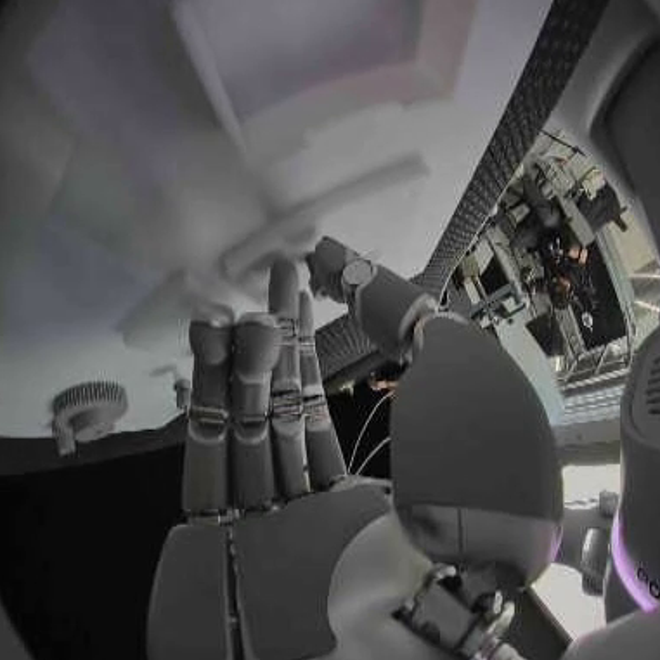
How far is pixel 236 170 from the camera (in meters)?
0.072

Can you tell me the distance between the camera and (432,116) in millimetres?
80

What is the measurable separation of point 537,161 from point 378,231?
2514 mm

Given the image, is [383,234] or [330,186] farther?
[383,234]

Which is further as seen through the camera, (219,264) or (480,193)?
(480,193)

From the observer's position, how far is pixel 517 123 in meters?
0.096

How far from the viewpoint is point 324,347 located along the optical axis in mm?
344

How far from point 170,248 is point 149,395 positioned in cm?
15.4

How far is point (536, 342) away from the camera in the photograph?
7.047 ft

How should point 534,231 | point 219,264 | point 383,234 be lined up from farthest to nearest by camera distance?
1. point 534,231
2. point 383,234
3. point 219,264

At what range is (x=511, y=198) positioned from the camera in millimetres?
1741

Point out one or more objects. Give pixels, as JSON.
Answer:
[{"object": "gear", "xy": [89, 402]}]

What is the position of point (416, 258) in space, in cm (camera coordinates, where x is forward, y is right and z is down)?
(21.7, 8.5, -5.8)

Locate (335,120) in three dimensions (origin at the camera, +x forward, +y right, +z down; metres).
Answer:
(0.070, 0.001, -0.059)

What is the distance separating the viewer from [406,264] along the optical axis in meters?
0.214

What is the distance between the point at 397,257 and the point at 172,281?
165 mm

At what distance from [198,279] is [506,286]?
136.8 centimetres

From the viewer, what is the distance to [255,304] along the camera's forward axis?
0.482ft
